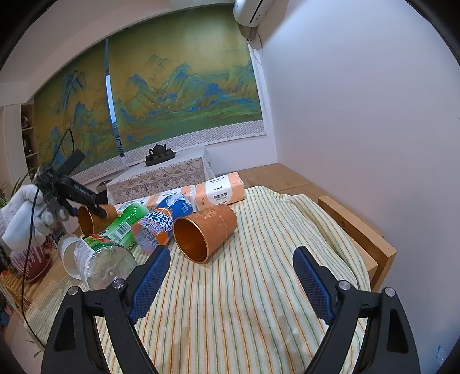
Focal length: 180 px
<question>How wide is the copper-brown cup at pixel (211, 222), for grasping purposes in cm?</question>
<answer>~6.0 cm.</answer>
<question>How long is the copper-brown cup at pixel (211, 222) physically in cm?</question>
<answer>~9.9 cm.</answer>
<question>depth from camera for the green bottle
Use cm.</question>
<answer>~27.2 cm.</answer>
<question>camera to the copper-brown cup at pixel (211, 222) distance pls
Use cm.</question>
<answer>~24.0 cm.</answer>
